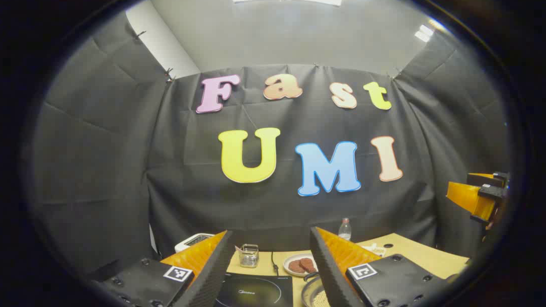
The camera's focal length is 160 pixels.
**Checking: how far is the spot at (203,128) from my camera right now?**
917 millimetres

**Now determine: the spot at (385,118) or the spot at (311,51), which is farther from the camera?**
the spot at (311,51)

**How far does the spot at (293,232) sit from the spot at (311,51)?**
2452 millimetres

